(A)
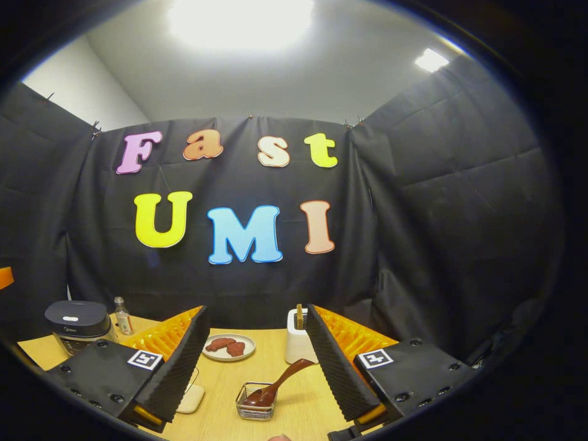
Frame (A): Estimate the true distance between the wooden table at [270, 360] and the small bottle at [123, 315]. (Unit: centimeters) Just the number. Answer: 62.3
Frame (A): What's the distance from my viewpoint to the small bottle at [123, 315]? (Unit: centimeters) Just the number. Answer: 49.2
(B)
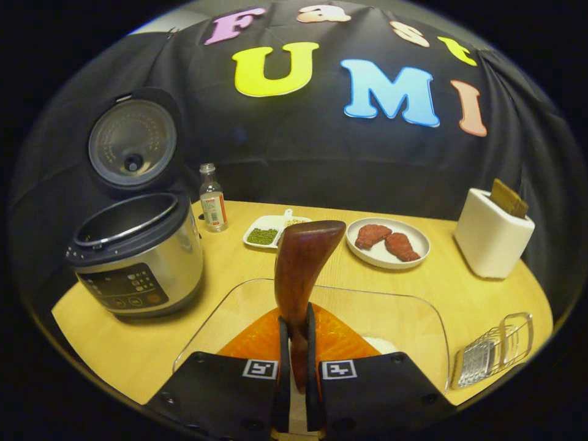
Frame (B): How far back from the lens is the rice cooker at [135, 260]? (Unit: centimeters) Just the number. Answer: 17.3
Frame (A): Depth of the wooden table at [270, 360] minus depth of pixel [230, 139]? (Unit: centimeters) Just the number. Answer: -63.8
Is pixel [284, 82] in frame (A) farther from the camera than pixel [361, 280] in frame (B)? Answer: Yes
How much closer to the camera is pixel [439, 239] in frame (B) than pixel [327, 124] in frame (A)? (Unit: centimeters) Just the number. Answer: 96.0
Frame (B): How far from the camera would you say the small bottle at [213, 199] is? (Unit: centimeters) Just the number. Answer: 47.5
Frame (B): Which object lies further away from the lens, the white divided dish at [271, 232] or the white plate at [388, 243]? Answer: white divided dish
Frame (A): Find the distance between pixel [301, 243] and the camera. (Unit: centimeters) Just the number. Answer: 109.3
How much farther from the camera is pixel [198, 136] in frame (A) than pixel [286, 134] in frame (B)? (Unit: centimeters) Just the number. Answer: 41.6
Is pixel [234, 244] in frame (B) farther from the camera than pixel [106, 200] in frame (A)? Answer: No
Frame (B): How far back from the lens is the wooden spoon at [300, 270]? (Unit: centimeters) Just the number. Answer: 9.1
